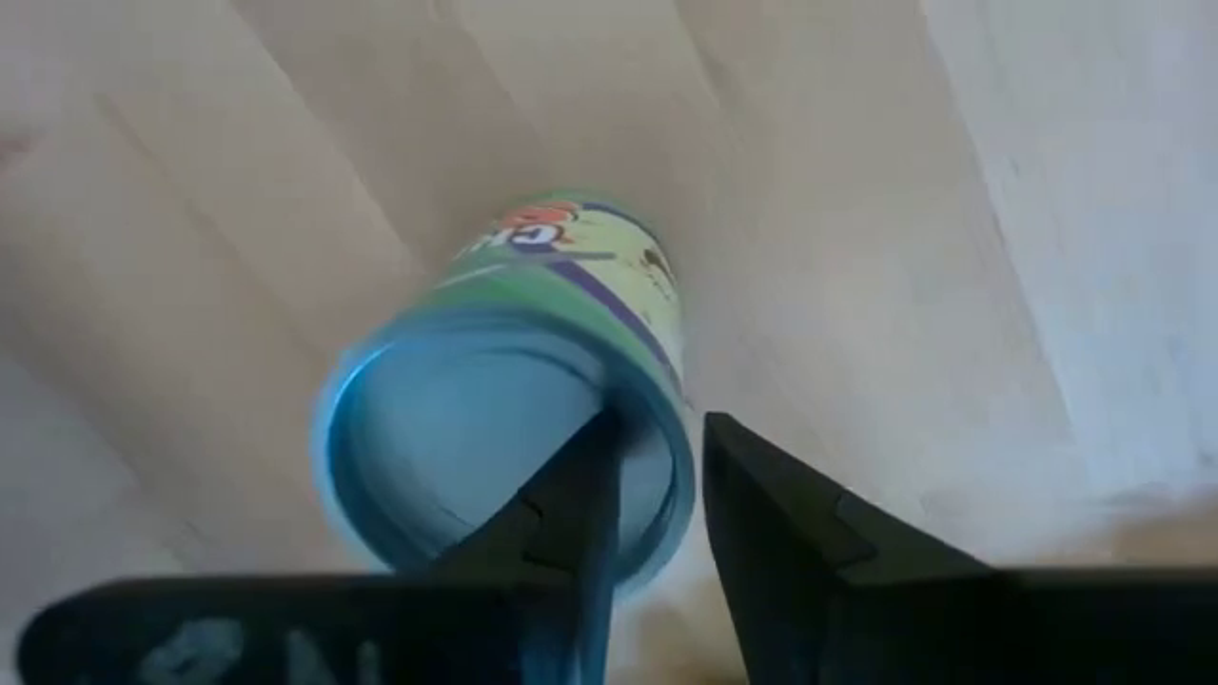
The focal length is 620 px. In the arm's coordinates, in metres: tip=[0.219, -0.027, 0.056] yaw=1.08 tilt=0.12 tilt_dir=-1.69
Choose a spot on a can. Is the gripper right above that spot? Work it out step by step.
Can: pixel (507, 411)
Where the gripper would land: (673, 445)
Error right in the picture ≈ -0.028 m
Error up in the picture ≈ 0.006 m
Picture right, in the arm's axes = (cos(yaw), sin(yaw)) = (cos(1.08), sin(1.08)) = (0.471, 0.882)
Picture up, in the arm's axes = (-sin(yaw), cos(yaw)) = (-0.882, 0.471)
Move = error right × picture right + error up × picture up = -0.028 × (0.471, 0.882) + 0.006 × (-0.882, 0.471) = (-0.018, -0.022) m
Target = tip + move = (0.219, -0.027) + (-0.018, -0.022) = (0.201, -0.049) m
Length of the move = √((-0.018)² + (-0.022)²) = 0.028 m
Lined up (within 0.02 m)? 0.028 ≥ 0.02, so no
